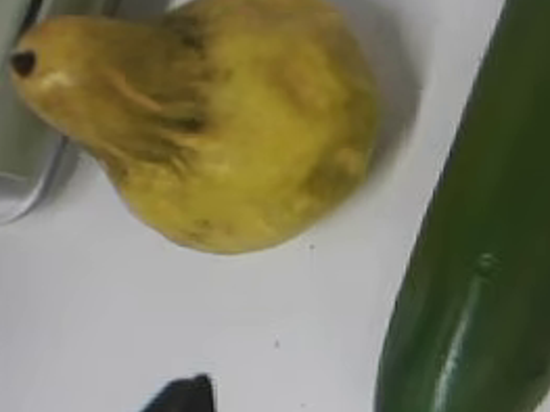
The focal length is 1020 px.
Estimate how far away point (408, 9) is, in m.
0.29
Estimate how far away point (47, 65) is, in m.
0.22
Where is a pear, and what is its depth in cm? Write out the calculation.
Pixel: (226, 111)
Edge pixels: (83, 147), (377, 91)
Apparent span = √((377 - 83)² + (147 - 91)²) = 299 px
True span ≈ 7.3 cm
Distance from the camera = focal length · true span / apparent span = 1020 · 7.3 / 299 = 24.9 cm
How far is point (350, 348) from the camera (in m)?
0.29
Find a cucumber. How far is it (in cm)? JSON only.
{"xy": [542, 189], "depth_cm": 23.7}
